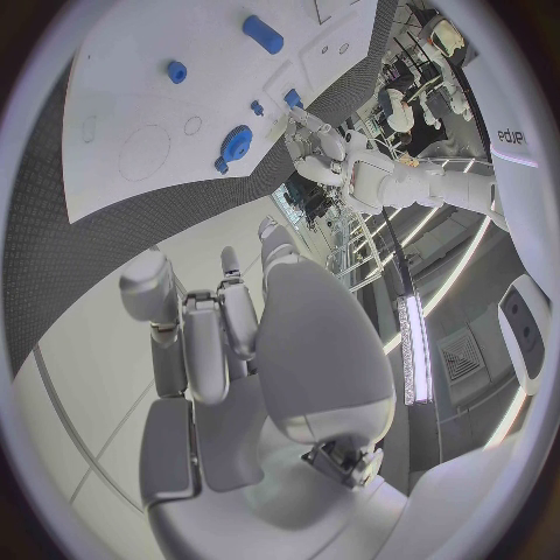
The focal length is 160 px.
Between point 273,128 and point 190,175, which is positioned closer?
point 190,175

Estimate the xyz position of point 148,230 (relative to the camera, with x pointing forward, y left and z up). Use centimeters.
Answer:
(24.0, 24.1, 7.7)

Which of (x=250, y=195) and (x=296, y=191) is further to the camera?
(x=296, y=191)

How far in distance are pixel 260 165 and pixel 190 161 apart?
0.850 feet

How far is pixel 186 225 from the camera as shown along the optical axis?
354mm

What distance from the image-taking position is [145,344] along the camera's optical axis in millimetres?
844

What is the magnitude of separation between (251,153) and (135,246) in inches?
11.51

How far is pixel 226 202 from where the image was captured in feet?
1.510

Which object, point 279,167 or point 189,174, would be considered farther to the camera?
point 279,167

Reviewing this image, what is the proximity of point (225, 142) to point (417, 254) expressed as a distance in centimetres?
426.0

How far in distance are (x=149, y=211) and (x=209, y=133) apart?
0.141m

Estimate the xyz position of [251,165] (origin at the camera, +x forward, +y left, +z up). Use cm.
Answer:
(36.6, 6.1, 23.9)

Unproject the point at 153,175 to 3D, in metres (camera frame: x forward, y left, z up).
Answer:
(0.157, 0.163, 0.113)

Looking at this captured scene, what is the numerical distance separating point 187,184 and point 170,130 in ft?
0.401

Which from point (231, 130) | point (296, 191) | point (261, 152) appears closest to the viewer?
point (231, 130)

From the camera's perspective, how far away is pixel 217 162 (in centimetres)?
24.4

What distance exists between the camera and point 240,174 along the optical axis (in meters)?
0.370

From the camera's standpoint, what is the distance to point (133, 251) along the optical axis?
0.784ft

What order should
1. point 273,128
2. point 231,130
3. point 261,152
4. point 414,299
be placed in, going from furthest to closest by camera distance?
point 414,299 → point 261,152 → point 273,128 → point 231,130

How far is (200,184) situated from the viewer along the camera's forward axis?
0.273 meters

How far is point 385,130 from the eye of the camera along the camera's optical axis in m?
2.957

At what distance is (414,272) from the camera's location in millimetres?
2808

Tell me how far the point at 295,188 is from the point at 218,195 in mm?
1871
